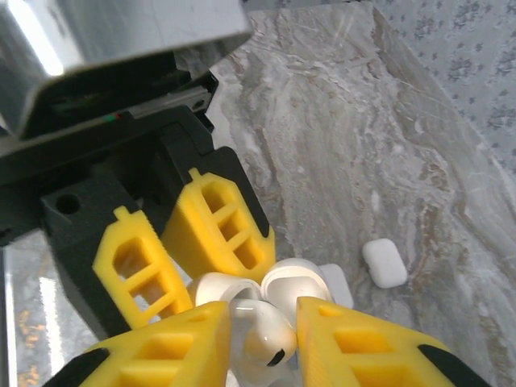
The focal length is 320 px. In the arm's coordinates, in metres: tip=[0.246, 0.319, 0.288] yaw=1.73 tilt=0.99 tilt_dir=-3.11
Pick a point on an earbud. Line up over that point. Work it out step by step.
Earbud: at (269, 338)
Spot straight below the gripper: (260, 314)
Gap right in the image ≈ 0.003 m
Gap up in the image ≈ -0.007 m
Image right, in the arm's axes = (cos(yaw), sin(yaw)) = (cos(1.73), sin(1.73)) = (-0.159, 0.987)
Image up, in the arm's axes = (-sin(yaw), cos(yaw)) = (-0.987, -0.159)
Move = gap right × image right + gap up × image up = 0.003 × (-0.159, 0.987) + (-0.007) × (-0.987, -0.159) = (0.006, 0.004) m
New position = tip + move = (0.246, 0.319) + (0.006, 0.004) = (0.252, 0.323) m
Distance to move = √(0.006² + 0.004²) = 0.007 m
Lined up before moving (within 0.02 m)? 0.007 < 0.02, so yes
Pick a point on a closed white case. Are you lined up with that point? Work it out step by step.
Closed white case: at (384, 263)
Spot straight below the gripper: (260, 314)
Gap right in the image ≈ 0.198 m
Gap up in the image ≈ 0.099 m
Image right, in the arm's axes = (cos(yaw), sin(yaw)) = (cos(1.73), sin(1.73)) = (-0.159, 0.987)
Image up, in the arm's axes = (-sin(yaw), cos(yaw)) = (-0.987, -0.159)
Move = gap right × image right + gap up × image up = 0.198 × (-0.159, 0.987) + 0.099 × (-0.987, -0.159) = (-0.129, 0.180) m
New position = tip + move = (0.246, 0.319) + (-0.129, 0.180) = (0.117, 0.499) m
Distance to move = √((-0.129)² + 0.180²) = 0.221 m
Lined up (within 0.02 m)? 0.221 ≥ 0.02, so no
